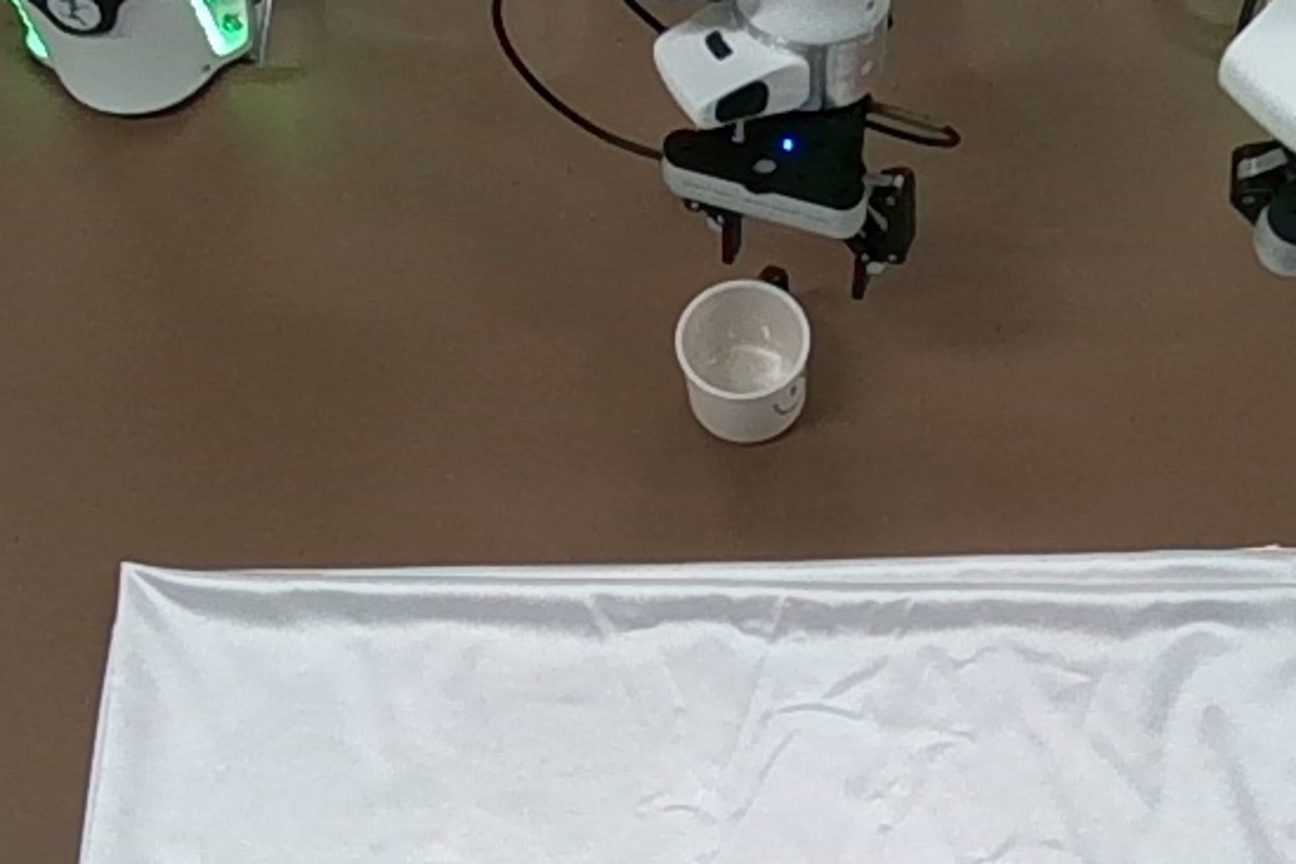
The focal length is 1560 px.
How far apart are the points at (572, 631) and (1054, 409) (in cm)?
39.5
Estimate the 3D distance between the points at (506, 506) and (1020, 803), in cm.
43.0
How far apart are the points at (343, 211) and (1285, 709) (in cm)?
81.1
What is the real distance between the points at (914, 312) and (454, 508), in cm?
38.0
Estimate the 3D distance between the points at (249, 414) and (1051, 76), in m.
0.692
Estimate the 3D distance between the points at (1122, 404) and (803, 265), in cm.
26.9
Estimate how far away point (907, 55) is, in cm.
126.5
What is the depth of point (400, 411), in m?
1.179
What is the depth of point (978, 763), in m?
1.061
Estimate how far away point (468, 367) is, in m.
1.194
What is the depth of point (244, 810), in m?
1.074
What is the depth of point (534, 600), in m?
1.103
